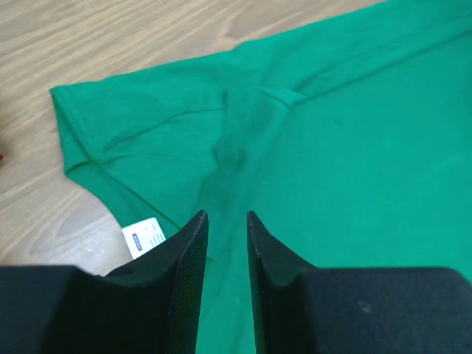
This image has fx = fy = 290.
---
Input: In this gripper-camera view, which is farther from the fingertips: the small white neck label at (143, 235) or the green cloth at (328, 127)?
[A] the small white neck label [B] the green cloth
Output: B
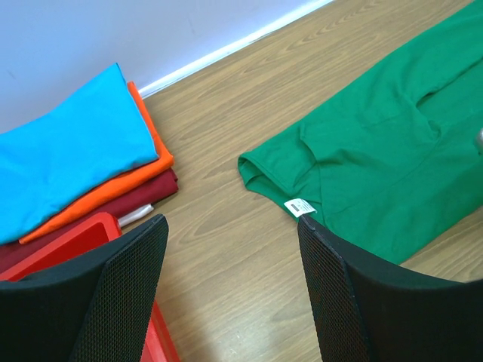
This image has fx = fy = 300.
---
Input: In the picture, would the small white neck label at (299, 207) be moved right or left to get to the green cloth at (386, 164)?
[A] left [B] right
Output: B
